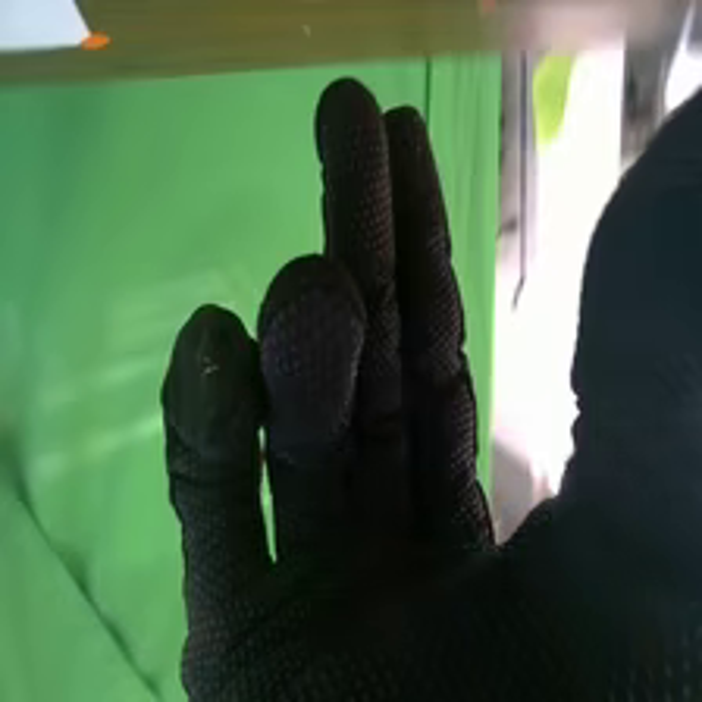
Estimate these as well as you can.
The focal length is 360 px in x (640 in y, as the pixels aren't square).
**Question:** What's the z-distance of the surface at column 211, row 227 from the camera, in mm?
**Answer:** The depth is 1056mm.

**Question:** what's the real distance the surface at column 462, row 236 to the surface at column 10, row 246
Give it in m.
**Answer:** It's about 1.360m.

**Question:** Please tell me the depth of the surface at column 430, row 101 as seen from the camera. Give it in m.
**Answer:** It's 1.239m away.

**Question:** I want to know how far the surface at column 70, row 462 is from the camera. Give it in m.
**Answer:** Its depth is about 1.009m.

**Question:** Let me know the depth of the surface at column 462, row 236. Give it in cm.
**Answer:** The camera is 136.2cm from the surface at column 462, row 236.

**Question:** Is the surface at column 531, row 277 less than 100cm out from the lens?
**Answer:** no

